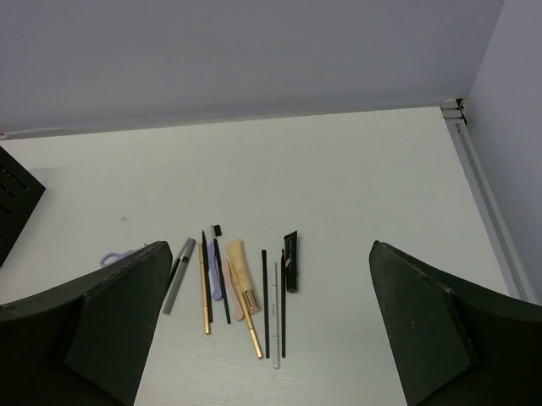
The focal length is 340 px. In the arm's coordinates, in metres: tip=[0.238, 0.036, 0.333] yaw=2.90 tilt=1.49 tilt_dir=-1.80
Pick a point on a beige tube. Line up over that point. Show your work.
Beige tube: at (234, 249)
Going straight down, the gripper lands at: (312, 375)
Offset right in the image: about -0.114 m
Offset up in the image: about 0.188 m
Image right, in the arm's axes = (cos(yaw), sin(yaw)) = (cos(2.90), sin(2.90)) = (-0.971, 0.239)
Image up, in the arm's axes = (-sin(yaw), cos(yaw)) = (-0.239, -0.971)
Move = offset right * image right + offset up * image up = -0.114 * (-0.971, 0.239) + 0.188 * (-0.239, -0.971) = (0.066, -0.210) m
New position = tip + move = (0.238, 0.036) + (0.066, -0.210) = (0.304, -0.174) m
Length of the move = sqrt(0.066^2 + (-0.210)^2) = 0.220 m
Lined up before the move (within 0.02 m)? 0.220 >= 0.02, so no
